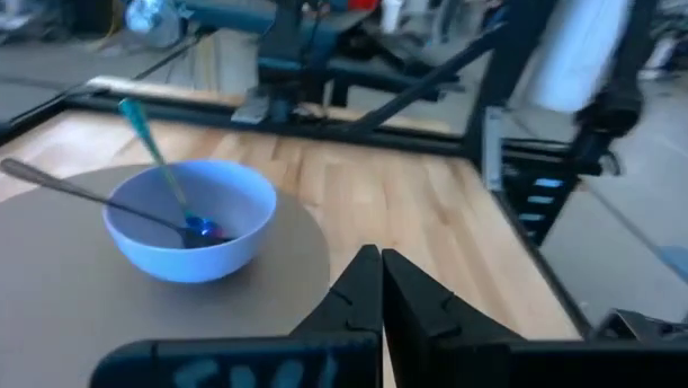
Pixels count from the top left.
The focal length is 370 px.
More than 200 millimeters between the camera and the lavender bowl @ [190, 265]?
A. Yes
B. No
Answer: A
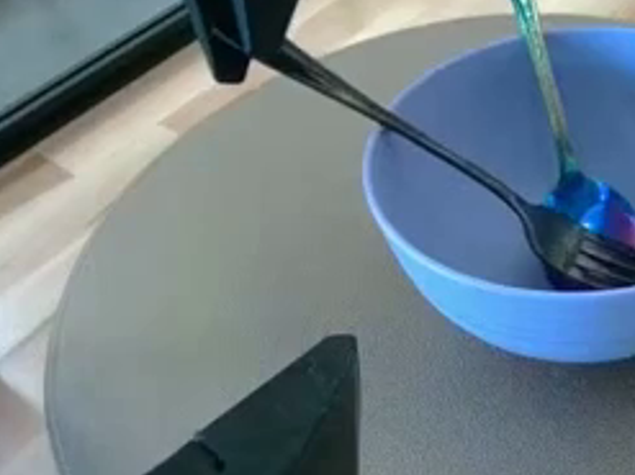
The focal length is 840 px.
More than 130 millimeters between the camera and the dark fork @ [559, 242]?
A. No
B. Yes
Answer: B
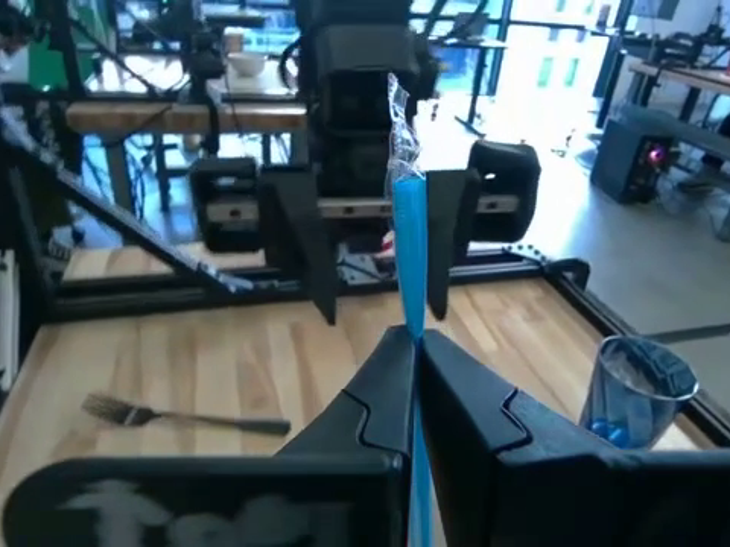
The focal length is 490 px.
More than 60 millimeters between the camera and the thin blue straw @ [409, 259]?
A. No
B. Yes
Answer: B
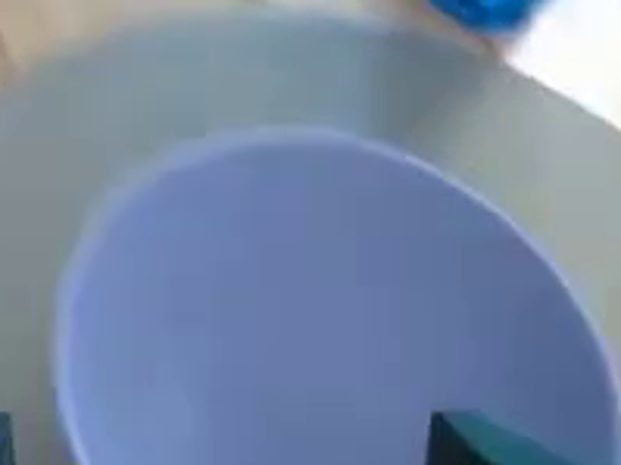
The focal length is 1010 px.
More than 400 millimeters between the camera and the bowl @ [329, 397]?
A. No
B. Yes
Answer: A
